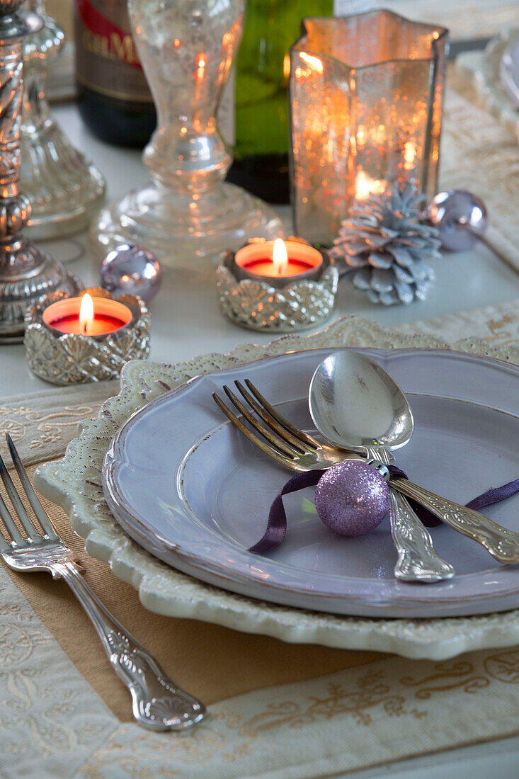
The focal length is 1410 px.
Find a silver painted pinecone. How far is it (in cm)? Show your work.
Position in the image: (389, 246)
Edge pixels: (389, 185), (394, 302)
Apparent size = sqrt((394 - 389)^2 + (302 - 185)^2) = 117 px
Real size ≈ 5.5 cm
Distance from the camera = focal length * real size / apparent size = 1410 * 5.5 / 117 = 66.3 cm
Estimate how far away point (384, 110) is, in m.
0.660
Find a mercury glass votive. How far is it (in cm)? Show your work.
Position in the image: (362, 113)
Edge pixels: (318, 241), (397, 15)
Apparent size = sqrt((397 - 318)^2 + (241 - 15)^2) = 239 px
Real size ≈ 11.5 cm
Distance from the camera = focal length * real size / apparent size = 1410 * 11.5 / 239 = 67.8 cm
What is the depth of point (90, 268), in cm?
70.6
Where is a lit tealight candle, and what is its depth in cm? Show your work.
Position in the image: (87, 316)
Edge pixels: (43, 316), (131, 316)
Apparent size = 131 - 43 = 88 px
Real size ≈ 3.8 cm
Distance from the camera = focal length * real size / apparent size = 1410 * 3.8 / 88 = 60.9 cm
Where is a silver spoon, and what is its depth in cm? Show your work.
Position in the image: (374, 434)
Edge pixels: (337, 353), (432, 581)
Apparent size = sqrt((432 - 337)^2 + (581 - 353)^2) = 247 px
Real size ≈ 8.9 cm
Distance from the camera = focal length * real size / apparent size = 1410 * 8.9 / 247 = 50.8 cm
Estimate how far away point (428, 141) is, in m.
0.666
